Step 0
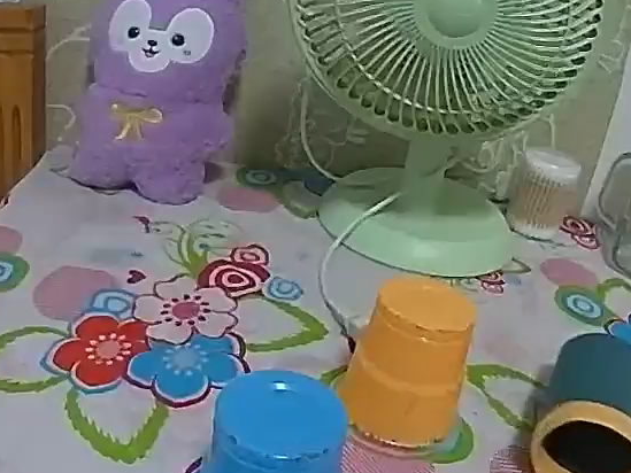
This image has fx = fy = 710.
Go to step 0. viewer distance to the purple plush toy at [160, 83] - 54.5 cm
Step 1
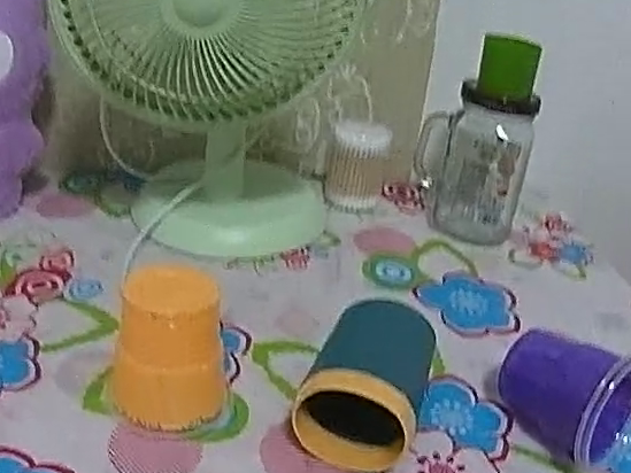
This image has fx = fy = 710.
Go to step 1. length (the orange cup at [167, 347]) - 9.6 cm
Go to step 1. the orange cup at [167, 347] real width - 5.9 cm
